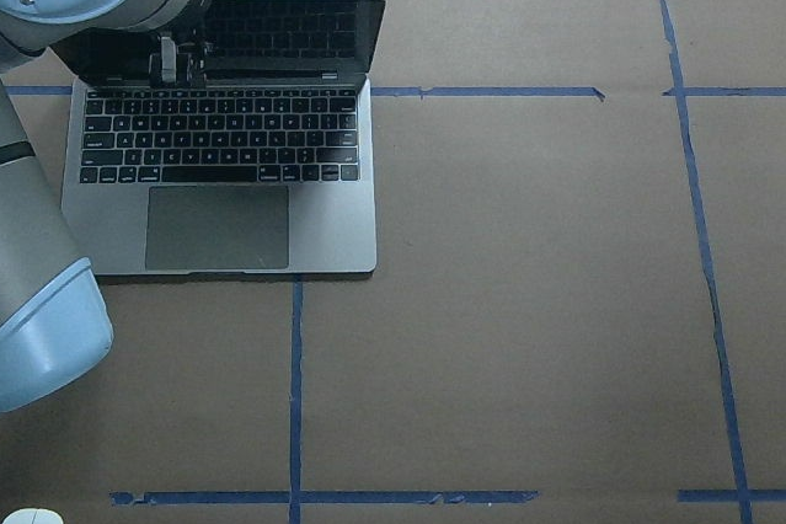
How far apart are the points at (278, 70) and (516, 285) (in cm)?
32.4
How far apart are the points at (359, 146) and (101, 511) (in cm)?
41.5
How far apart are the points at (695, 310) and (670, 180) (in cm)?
13.3
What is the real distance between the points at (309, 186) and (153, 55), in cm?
31.6
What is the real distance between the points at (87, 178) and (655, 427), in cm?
58.6
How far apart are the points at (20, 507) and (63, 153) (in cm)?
33.5
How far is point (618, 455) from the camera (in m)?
0.770
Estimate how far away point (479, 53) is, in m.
0.918
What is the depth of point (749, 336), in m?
0.816
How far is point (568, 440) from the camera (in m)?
0.773
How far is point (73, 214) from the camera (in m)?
0.834
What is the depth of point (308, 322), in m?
0.813
